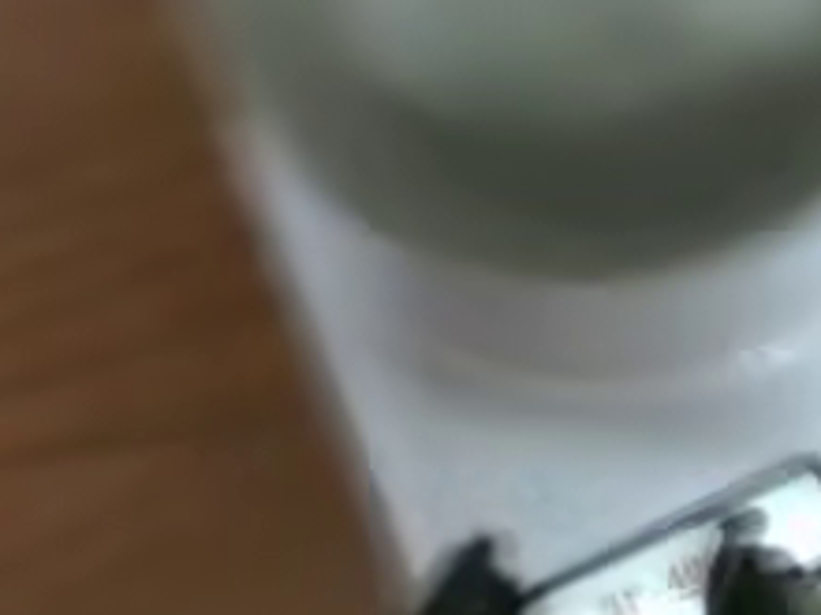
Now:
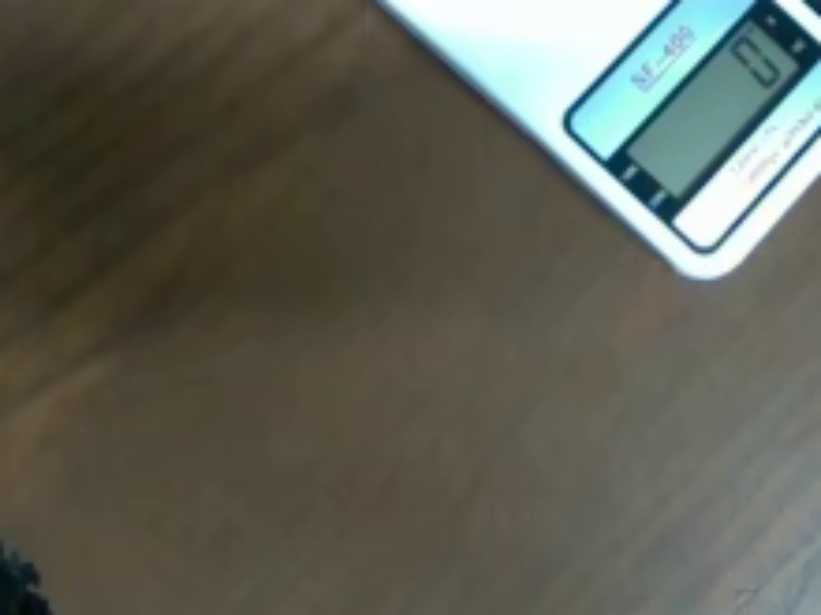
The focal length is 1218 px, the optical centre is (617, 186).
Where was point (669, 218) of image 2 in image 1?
out of view
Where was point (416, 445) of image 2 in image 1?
out of view
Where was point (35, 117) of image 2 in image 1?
out of view
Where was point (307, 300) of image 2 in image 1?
out of view
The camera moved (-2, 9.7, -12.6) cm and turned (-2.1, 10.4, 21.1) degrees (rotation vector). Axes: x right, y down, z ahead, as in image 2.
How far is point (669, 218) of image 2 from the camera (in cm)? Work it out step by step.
In image 1: out of view, so can't triangulate
Depth ≈ 33.2 cm
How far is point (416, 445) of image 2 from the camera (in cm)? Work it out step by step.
In image 1: out of view, so can't triangulate
Depth ≈ 33.5 cm
